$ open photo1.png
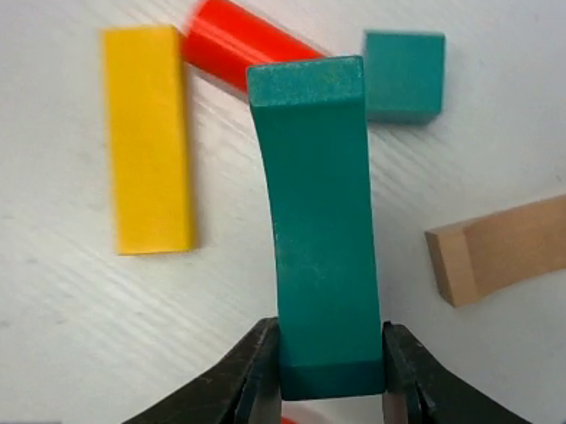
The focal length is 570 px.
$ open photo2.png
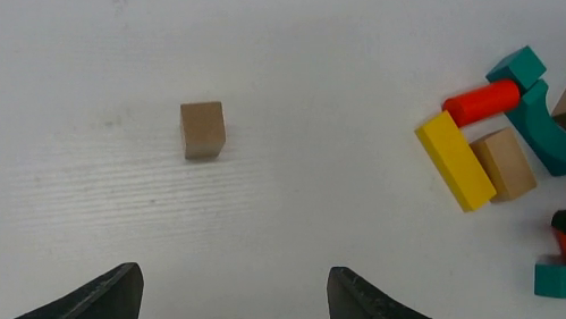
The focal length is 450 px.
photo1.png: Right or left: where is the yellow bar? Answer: left
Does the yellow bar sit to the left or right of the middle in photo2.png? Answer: right
